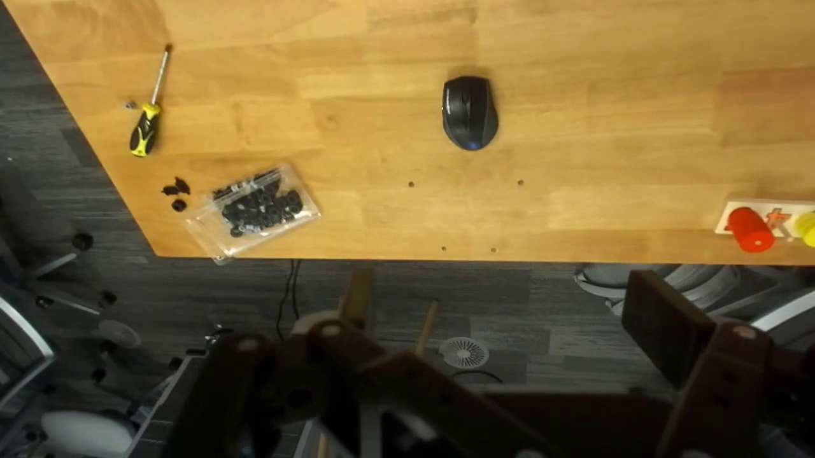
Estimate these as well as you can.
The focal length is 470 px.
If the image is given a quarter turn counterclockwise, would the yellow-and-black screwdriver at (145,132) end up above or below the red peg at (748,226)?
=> below
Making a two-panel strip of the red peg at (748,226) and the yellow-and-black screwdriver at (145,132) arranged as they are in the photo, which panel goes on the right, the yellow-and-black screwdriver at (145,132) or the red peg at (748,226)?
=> the red peg
